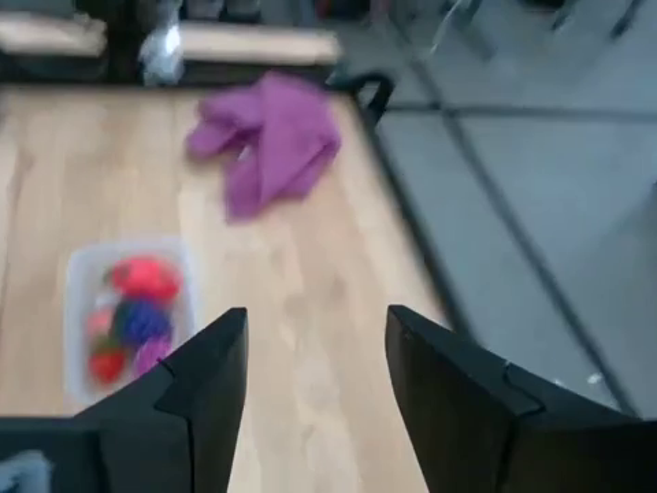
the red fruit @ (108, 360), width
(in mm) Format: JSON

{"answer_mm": 31}

